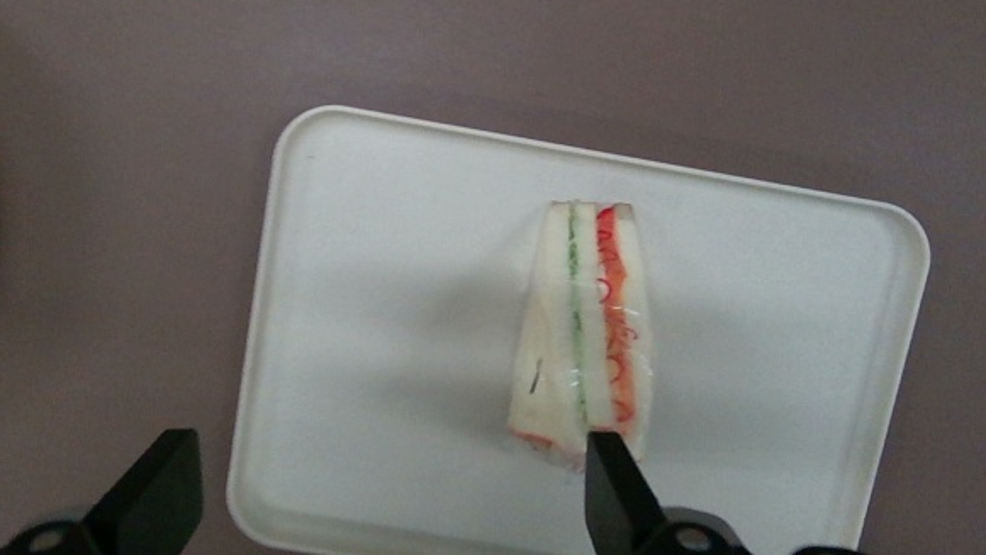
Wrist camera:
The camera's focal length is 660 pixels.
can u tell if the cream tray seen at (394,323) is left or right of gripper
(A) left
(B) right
(A) left
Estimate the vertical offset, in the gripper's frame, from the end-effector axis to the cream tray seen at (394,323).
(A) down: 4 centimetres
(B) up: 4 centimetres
(A) down: 4 centimetres
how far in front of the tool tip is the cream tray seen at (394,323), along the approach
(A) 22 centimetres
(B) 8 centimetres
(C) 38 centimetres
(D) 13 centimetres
(A) 22 centimetres
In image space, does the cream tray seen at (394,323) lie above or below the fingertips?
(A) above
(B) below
(A) above
